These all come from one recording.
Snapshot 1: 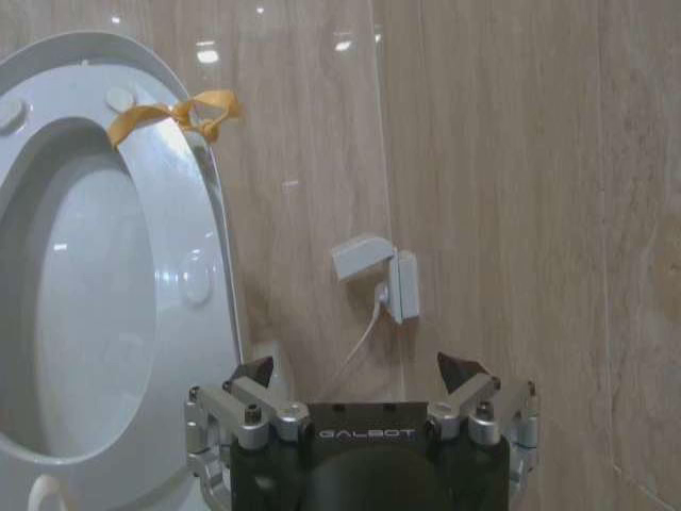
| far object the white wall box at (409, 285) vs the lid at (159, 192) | the white wall box |
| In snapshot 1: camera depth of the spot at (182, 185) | 0.420 meters |
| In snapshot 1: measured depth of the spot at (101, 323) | 0.449 meters |
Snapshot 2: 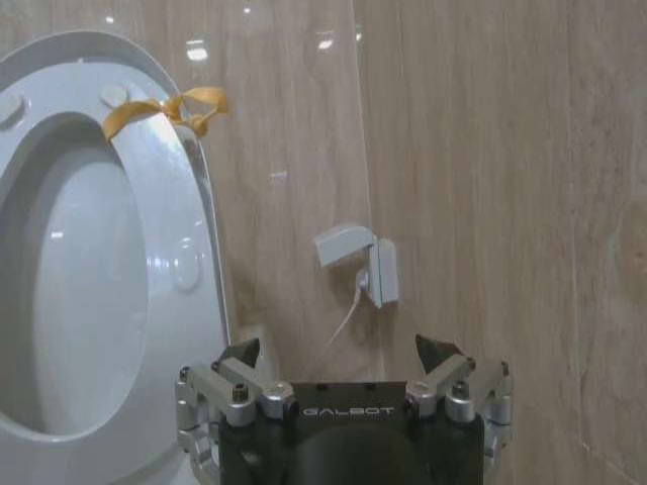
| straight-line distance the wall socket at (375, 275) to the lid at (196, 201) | 0.368 meters |
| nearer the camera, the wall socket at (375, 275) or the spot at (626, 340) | the spot at (626, 340) |
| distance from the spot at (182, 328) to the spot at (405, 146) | 0.406 meters |
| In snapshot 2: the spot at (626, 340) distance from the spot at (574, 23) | 0.172 meters |
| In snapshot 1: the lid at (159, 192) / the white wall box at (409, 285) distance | 0.431 meters |
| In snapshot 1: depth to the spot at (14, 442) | 0.389 meters |
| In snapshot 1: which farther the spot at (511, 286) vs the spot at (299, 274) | the spot at (299, 274) |
